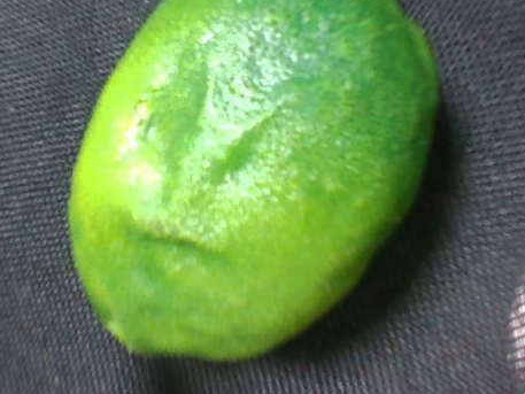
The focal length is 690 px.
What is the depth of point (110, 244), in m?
0.12
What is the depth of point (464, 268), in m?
0.15
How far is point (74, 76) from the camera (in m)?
0.18
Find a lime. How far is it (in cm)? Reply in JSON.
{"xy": [255, 147], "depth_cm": 11.4}
